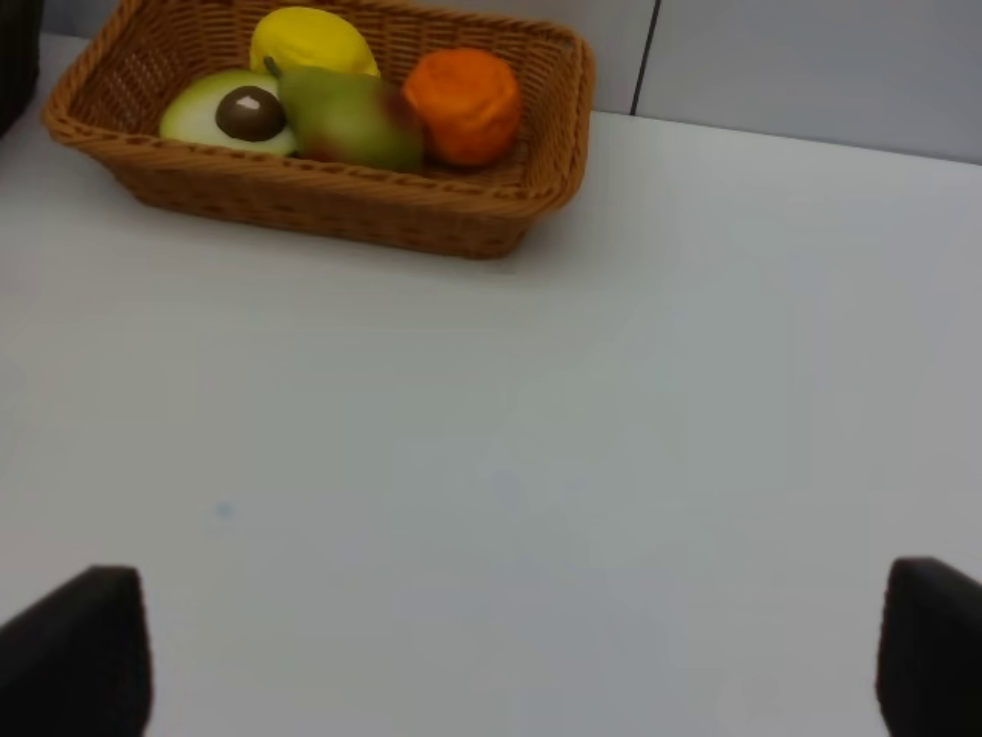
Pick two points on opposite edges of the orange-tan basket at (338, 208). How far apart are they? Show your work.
Physical span ≈ 29.7 cm
Edge pixels: (64, 73), (588, 152)
Span in pixels = √((588 − 64)² + (152 − 73)²) = 530 px
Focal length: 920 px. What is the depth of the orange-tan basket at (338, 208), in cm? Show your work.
Distance = focal length × physical span / span in pixels = 920 × 29.7 / 530 = 51.6 cm
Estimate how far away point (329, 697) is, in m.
0.37
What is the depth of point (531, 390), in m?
0.49
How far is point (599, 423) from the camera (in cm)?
47.7
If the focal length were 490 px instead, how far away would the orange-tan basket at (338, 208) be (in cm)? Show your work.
Distance = focal length × physical span / span in pixels = 490 × 29.7 / 530 = 27.5 cm
